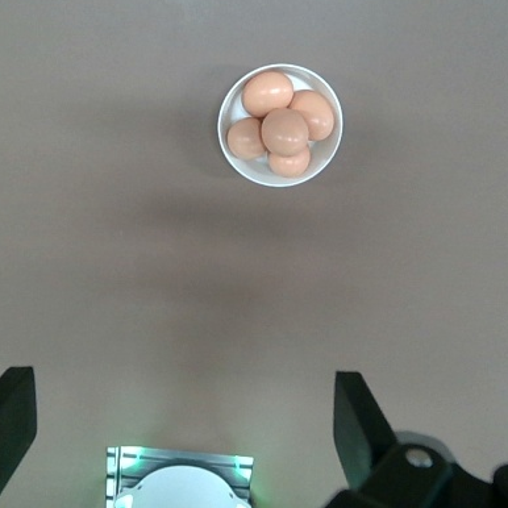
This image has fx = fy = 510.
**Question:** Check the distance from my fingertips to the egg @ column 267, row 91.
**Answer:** It's 14.0 inches.

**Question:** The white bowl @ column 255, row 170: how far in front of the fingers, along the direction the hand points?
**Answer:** Looks like 13.8 inches.

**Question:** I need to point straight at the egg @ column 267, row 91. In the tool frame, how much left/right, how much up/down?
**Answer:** Move the gripper 2.2 inches to the right and 4.7 inches up.

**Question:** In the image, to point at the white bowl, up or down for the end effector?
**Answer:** Move the hand up.

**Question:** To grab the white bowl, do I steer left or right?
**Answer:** Should be right.

